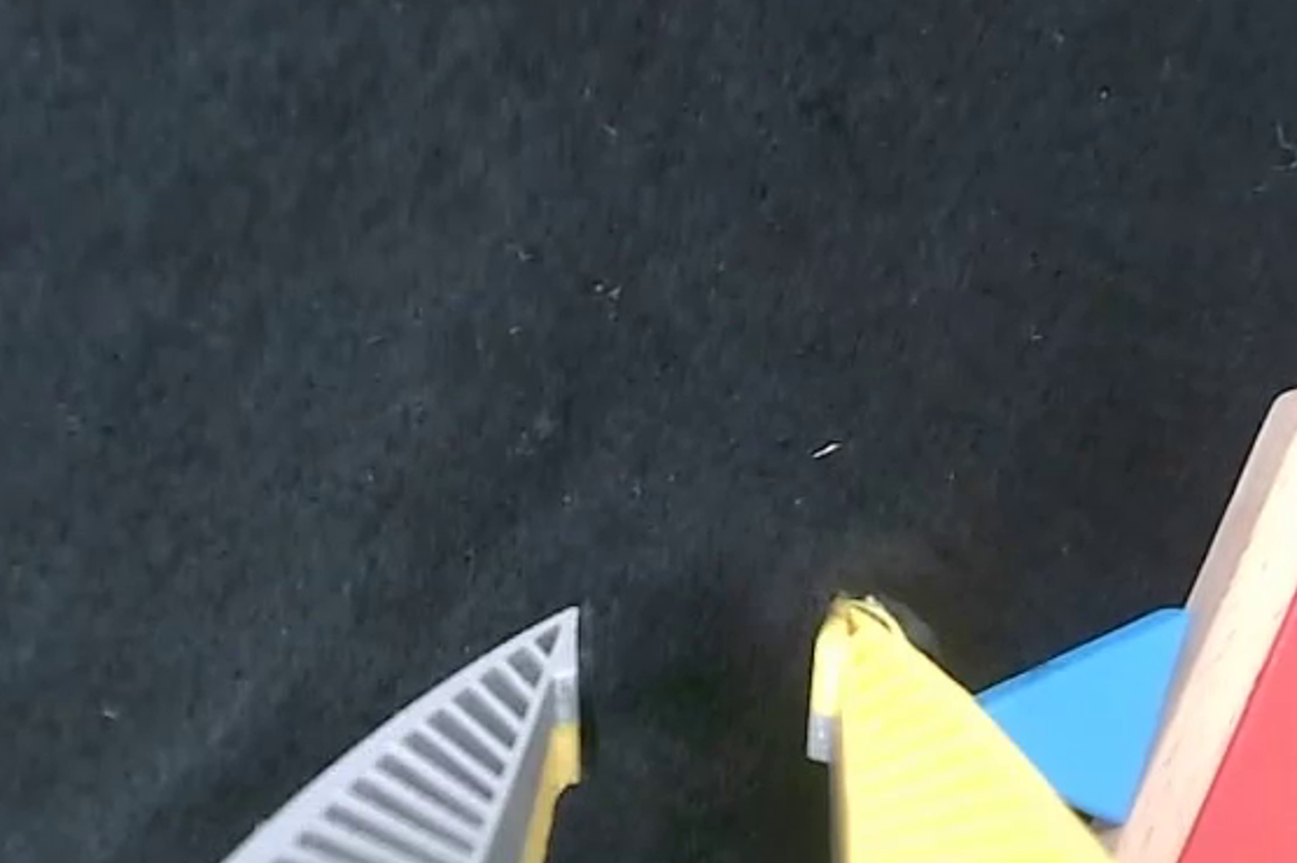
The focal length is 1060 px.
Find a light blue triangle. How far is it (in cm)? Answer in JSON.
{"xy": [1083, 700], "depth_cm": 15.7}
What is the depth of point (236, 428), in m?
0.152
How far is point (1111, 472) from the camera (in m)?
0.165
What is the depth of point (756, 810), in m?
0.156
